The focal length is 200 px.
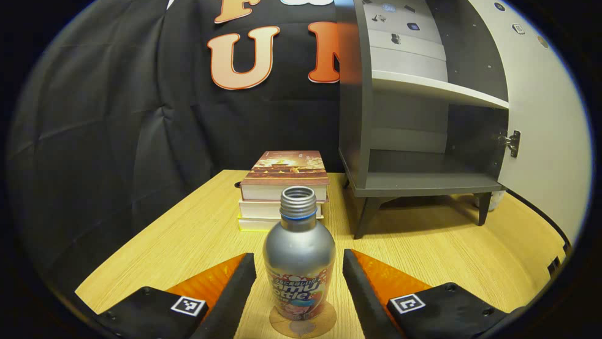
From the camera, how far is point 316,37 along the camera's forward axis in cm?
61.1

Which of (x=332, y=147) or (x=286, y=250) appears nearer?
(x=286, y=250)

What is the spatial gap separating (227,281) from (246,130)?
0.80 m

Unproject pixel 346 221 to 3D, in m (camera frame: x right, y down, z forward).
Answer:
(0.112, 0.147, 0.463)

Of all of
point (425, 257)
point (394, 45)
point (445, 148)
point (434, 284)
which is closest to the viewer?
point (434, 284)

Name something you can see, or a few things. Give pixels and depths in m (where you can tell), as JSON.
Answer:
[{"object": "round coaster", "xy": [303, 326]}, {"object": "table", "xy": [187, 238], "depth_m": 0.380}, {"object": "grey cabinet", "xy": [426, 97]}, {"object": "silver bottle", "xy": [299, 263], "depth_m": 0.128}]

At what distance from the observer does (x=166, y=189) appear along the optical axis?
77.0 cm

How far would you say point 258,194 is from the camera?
41.6cm

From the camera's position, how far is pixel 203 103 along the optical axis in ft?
2.63

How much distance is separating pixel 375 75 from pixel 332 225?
378mm

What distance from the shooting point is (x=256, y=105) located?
0.77 metres

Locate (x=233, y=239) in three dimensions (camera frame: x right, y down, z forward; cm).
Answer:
(-15.1, 18.1, 40.0)

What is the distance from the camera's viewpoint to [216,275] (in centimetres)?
10.2

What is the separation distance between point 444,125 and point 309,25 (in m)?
0.67

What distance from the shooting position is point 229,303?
7.6 cm

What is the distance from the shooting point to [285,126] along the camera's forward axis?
781 millimetres

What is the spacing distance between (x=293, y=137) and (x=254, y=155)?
20.5 cm

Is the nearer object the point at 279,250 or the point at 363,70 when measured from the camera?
the point at 279,250
